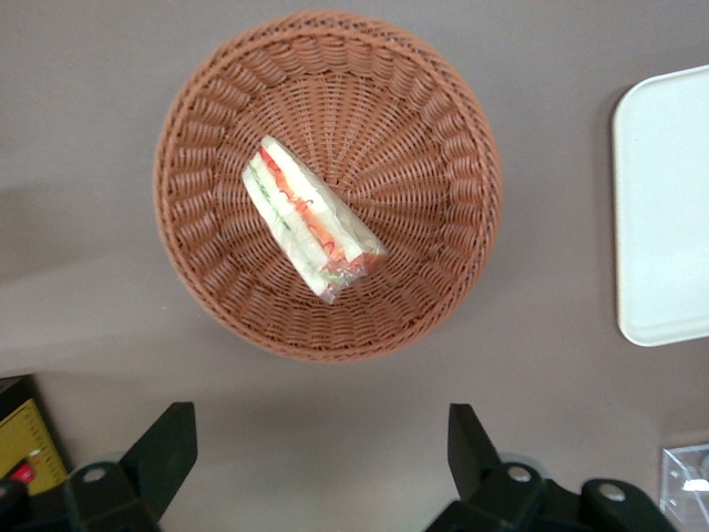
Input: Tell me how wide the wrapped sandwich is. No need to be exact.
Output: Roughly 57 millimetres.
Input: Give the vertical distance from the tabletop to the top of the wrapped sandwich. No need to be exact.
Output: Roughly 128 millimetres.
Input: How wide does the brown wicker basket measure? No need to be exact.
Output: Roughly 287 millimetres.
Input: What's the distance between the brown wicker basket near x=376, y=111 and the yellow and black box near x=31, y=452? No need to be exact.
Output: Roughly 497 millimetres.
